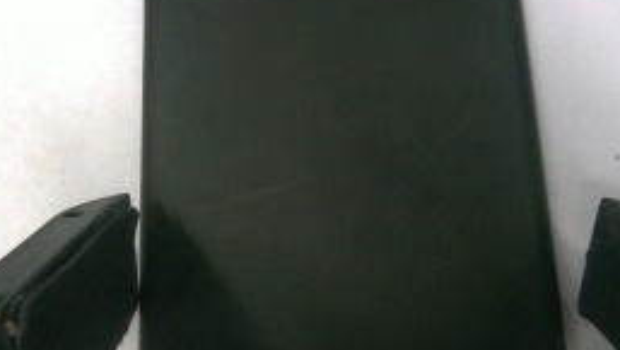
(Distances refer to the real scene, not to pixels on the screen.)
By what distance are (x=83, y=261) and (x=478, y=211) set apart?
0.06 meters

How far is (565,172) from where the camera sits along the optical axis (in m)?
0.10

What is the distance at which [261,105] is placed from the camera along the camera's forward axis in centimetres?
10.0

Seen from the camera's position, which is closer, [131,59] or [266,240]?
[266,240]

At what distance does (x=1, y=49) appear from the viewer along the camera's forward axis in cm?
11.9

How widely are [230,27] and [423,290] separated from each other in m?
0.06

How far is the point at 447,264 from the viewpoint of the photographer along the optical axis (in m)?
0.08

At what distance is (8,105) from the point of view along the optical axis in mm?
116

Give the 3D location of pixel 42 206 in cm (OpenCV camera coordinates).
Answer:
(-5.7, 0.7, 11.0)

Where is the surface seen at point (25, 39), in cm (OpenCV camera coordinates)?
(-6.4, -3.1, 11.9)

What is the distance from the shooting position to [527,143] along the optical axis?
9.5 centimetres

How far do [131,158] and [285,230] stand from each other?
0.04 m

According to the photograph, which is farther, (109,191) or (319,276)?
(109,191)

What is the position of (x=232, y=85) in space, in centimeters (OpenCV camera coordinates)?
(-1.5, -1.7, 10.2)

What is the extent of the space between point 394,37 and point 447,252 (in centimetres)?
4.2

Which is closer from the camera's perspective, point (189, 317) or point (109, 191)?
point (189, 317)

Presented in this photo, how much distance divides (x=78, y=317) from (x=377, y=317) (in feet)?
0.15

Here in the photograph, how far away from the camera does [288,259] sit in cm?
8.7

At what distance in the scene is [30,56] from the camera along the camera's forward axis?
118mm

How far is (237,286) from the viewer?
8.8 centimetres
